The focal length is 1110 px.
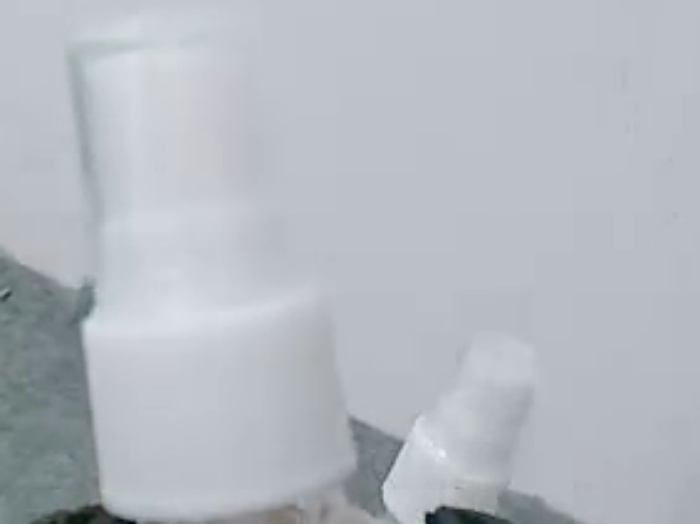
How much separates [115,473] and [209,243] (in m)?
0.026

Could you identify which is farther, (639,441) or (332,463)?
(639,441)

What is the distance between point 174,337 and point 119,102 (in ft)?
0.071

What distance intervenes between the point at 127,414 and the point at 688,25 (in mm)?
273

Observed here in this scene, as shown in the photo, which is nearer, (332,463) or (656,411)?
(332,463)

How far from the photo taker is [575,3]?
35.0cm

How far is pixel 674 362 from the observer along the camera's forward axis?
372mm

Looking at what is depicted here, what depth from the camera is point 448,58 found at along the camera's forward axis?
379 millimetres

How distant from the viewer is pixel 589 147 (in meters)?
0.363

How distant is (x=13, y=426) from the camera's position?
0.411 metres

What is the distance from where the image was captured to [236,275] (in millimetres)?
101

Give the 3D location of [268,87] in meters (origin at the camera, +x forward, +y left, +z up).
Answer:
(0.421, 0.031, 0.066)

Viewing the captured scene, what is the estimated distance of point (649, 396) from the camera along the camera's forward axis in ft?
1.248

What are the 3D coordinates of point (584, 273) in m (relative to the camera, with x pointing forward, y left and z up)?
(0.378, -0.079, -0.004)

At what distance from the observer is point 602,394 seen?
0.389 m

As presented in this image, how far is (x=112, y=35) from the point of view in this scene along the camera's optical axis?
45.3cm

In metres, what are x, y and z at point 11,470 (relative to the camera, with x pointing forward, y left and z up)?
(0.390, 0.120, -0.074)

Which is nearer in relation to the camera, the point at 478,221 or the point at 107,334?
the point at 107,334

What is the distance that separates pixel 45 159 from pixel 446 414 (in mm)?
325

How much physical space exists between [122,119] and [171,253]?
13 mm
